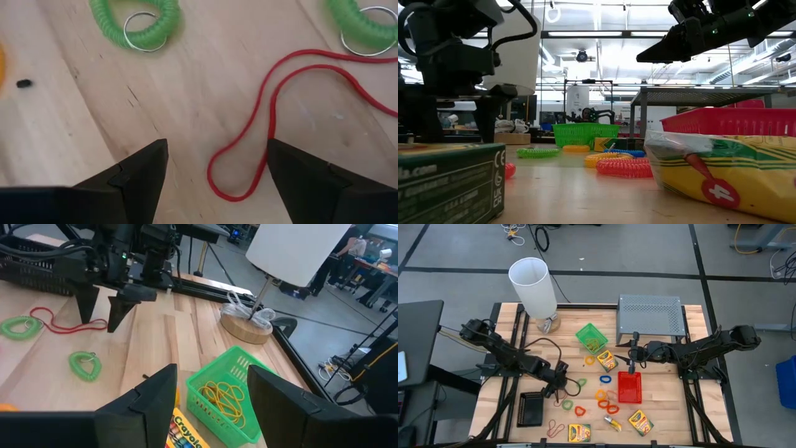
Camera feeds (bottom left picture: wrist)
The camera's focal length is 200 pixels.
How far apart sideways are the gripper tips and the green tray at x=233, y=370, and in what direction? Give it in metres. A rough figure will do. right 0.06 m
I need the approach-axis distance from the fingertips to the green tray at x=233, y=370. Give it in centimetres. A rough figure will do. ~24 cm
